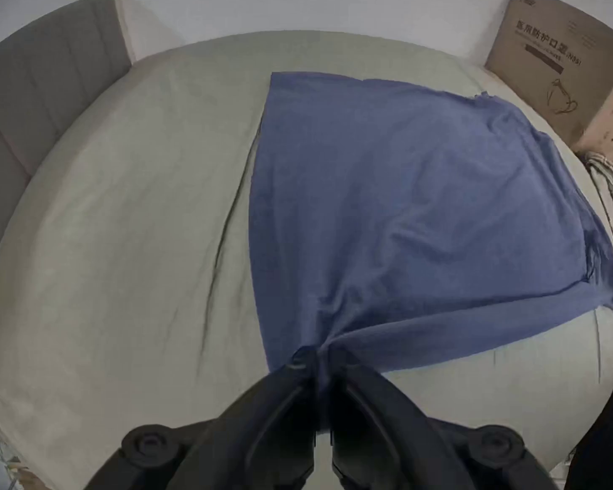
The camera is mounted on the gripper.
The range from the camera to the spot at x=429, y=89 is 15 in.
Of the spot at x=137, y=293 and the spot at x=238, y=181, the one with the larger depth is the spot at x=238, y=181.
The estimated depth of the spot at x=380, y=282 from the camera is 7 in.
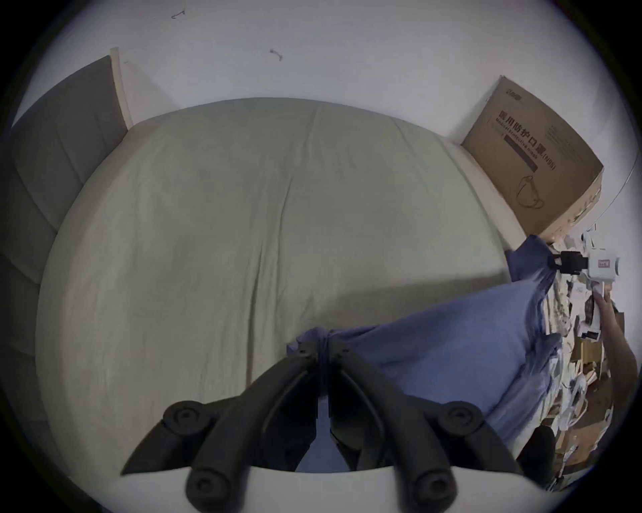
The range from the camera to the spot at x=475, y=252 is 11 in.
Of the spot at x=451, y=398 and the spot at x=476, y=345, the one with the larger depth is the spot at x=476, y=345.
The estimated depth of the spot at x=392, y=153 from the camera is 15 in.
